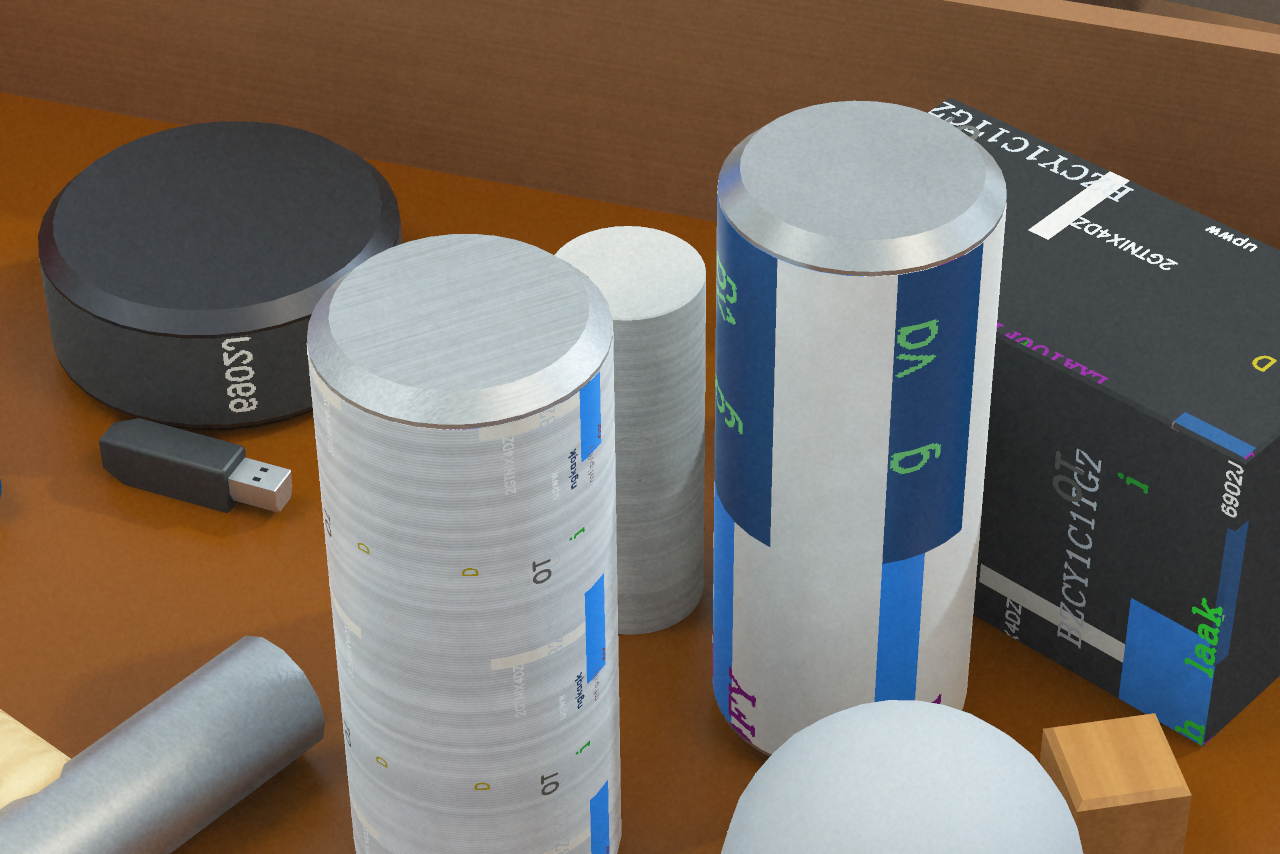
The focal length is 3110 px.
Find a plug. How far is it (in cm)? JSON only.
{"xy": [191, 467], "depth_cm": 69.5}
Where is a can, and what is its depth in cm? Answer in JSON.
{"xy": [850, 412], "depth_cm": 57.1}
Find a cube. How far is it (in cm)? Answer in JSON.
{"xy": [1120, 785], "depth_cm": 60.0}
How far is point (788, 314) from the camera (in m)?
0.561
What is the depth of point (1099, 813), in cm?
59.9
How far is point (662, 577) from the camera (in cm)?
65.9
